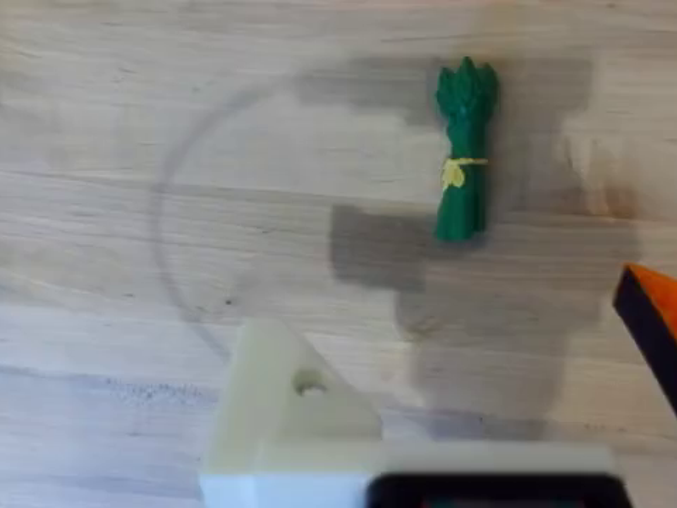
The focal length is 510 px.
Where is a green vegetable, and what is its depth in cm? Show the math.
Pixel: (463, 153)
Endpoints: (466, 57), (466, 240)
Apparent size = 240 − 57 = 183 px
Actual size ≈ 10.0 cm
Depth = focal length × actual size / apparent size = 510 × 10.0 / 183 = 27.9 cm
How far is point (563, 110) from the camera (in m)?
0.30
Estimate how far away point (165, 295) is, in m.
0.34
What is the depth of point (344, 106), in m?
0.31
